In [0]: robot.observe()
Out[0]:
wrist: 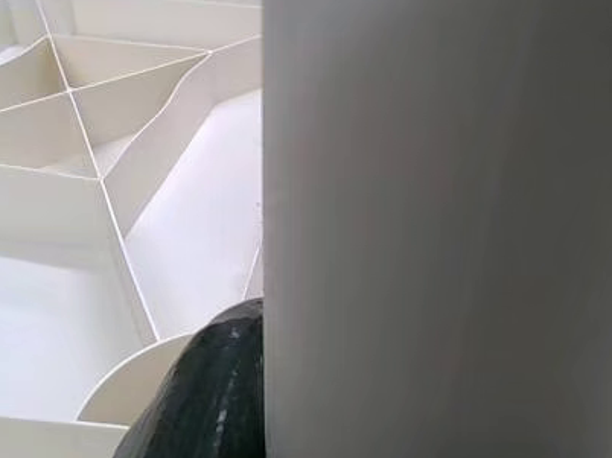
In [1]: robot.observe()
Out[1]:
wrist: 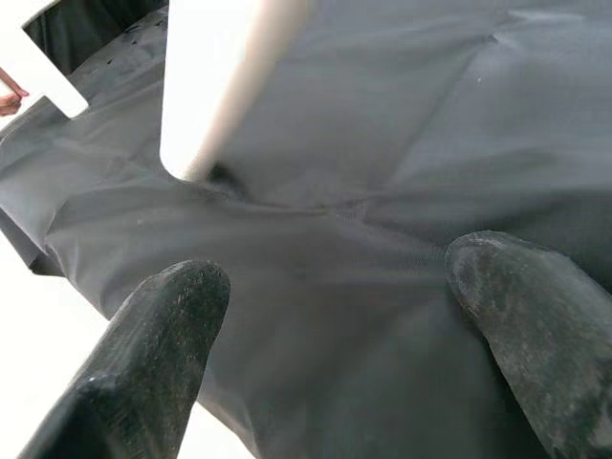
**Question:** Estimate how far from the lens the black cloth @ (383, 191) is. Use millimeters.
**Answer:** Approximately 140 millimeters

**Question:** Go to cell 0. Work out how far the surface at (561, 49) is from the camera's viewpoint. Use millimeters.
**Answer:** Approximately 51 millimeters

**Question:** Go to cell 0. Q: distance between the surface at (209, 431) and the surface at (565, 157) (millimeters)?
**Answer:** Approximately 41 millimeters

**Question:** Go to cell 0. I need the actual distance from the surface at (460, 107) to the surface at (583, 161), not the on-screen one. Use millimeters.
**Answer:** Approximately 12 millimeters

